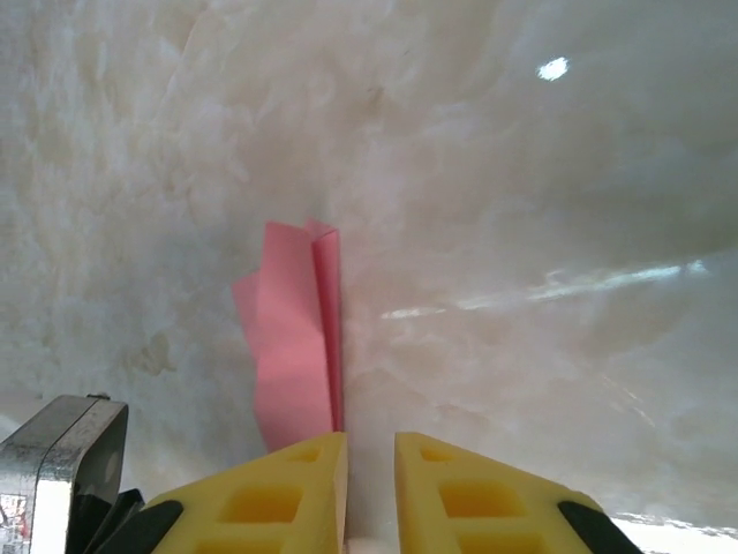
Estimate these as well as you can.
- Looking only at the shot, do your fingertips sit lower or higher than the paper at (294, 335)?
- lower
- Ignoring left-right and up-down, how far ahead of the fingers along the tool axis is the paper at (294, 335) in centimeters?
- approx. 10.4 cm
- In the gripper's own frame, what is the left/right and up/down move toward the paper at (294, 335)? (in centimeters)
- 3.4 cm left; 3.8 cm down
